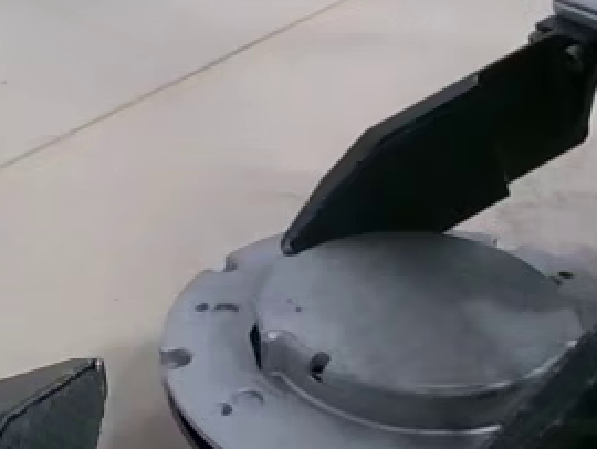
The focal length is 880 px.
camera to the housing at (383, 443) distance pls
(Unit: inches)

Close to 5.2 inches.

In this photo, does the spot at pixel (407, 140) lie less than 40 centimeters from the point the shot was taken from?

Yes

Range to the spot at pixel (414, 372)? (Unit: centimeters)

That's 13.7 centimeters.

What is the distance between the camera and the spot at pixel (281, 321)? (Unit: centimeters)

Around 15.1 centimeters.

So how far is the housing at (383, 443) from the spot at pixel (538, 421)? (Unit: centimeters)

My estimate is 2.8 centimeters.

